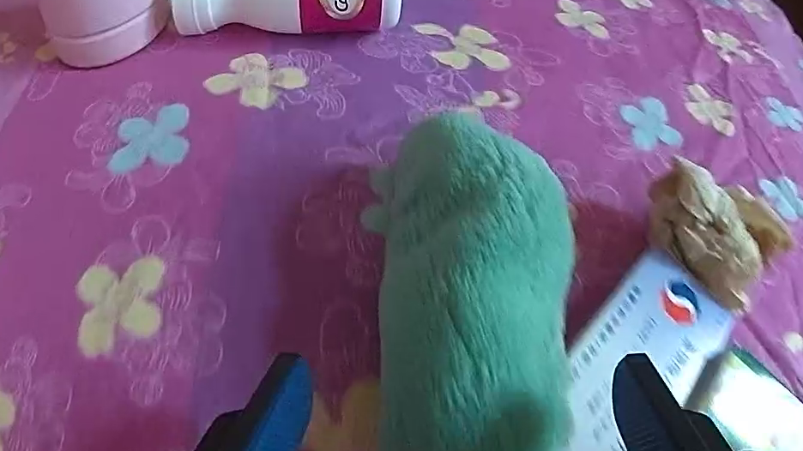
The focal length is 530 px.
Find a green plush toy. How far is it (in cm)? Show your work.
Location: (471, 219)
Edges: (379, 326), (563, 326)
Apparent span = 563 - 379 = 184 px
Real span ≈ 5.0 cm
Depth = focal length · real span / apparent span = 530 · 5.0 / 184 = 14.4 cm
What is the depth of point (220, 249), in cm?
17.4
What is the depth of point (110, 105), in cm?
19.5
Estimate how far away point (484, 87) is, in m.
0.249
